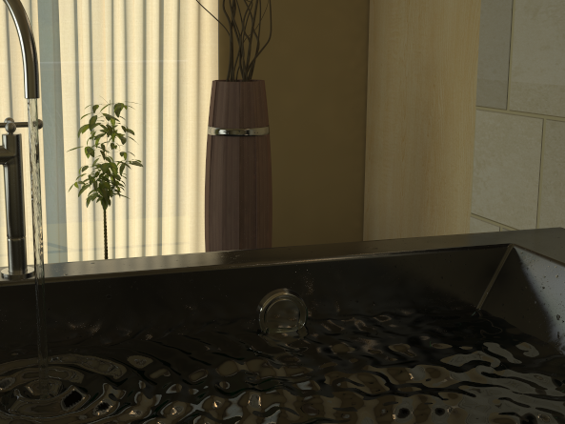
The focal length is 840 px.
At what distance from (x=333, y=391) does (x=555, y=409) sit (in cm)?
29

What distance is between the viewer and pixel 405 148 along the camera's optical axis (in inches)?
139

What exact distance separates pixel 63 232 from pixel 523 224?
1937mm

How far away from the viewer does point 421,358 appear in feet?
4.34

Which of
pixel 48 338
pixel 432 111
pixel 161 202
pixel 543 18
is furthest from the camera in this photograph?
pixel 161 202

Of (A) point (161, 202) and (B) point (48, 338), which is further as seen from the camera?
(A) point (161, 202)

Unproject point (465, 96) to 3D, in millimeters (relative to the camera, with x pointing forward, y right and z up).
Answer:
(3094, 652, 414)

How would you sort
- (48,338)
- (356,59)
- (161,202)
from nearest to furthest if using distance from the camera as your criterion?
(48,338)
(161,202)
(356,59)

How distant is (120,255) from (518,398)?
2.58m

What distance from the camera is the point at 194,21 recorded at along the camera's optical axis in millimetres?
3492

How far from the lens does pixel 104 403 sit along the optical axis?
1131 millimetres

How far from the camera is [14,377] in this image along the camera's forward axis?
1203 millimetres

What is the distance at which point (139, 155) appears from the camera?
3.52m

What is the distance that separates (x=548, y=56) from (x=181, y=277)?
1213 mm

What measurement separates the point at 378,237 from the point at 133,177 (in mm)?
1126

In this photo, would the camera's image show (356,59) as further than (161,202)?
Yes

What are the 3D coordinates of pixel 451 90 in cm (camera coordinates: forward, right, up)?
(318, 62, 45)

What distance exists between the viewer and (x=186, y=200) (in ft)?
11.8

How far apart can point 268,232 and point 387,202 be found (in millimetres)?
909

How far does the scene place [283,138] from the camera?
3757mm

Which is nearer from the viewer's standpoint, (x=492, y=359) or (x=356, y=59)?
(x=492, y=359)

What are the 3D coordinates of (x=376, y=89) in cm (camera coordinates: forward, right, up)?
(375, 41, 54)

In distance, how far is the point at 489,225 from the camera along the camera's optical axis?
7.94 feet
